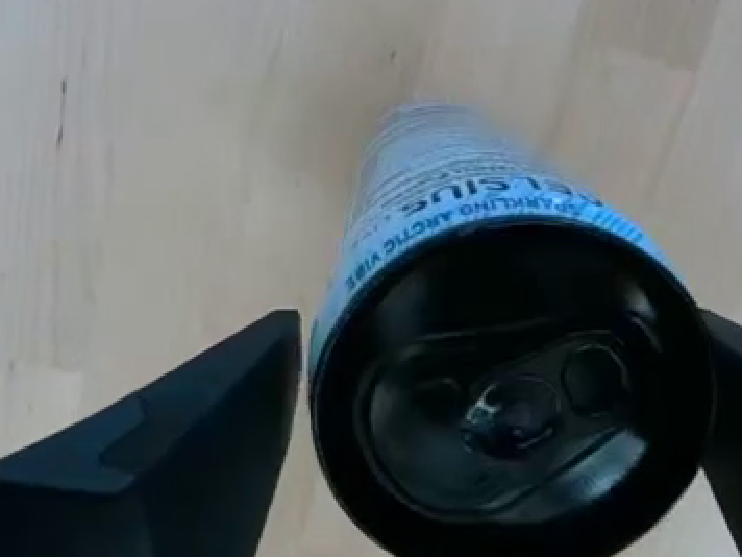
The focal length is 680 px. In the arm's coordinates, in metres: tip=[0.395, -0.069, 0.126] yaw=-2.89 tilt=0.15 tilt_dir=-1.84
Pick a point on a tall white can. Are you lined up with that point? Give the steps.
Tall white can: at (499, 359)
Spot straight below the gripper: (479, 337)
Offset right in the image ≈ -0.001 m
Offset up in the image ≈ 0.005 m (measured parallel to the ground, though from here the point appears below the landing spot)
Image right, in the arm's axes = (cos(yaw), sin(yaw)) = (cos(-2.89), sin(-2.89)) = (-0.969, -0.249)
Image up, in the arm's axes = (-sin(yaw), cos(yaw)) = (0.249, -0.969)
Move = offset right × image right + offset up × image up = -0.001 × (-0.969, -0.249) + 0.005 × (0.249, -0.969) = (0.002, -0.005) m
New position = tip + move = (0.395, -0.069) + (0.002, -0.005) = (0.397, -0.074) m
Length of the move = √(0.002² + (-0.005)²) = 0.005 m
Lined up (within 0.02 m)? 0.005 < 0.02, so yes
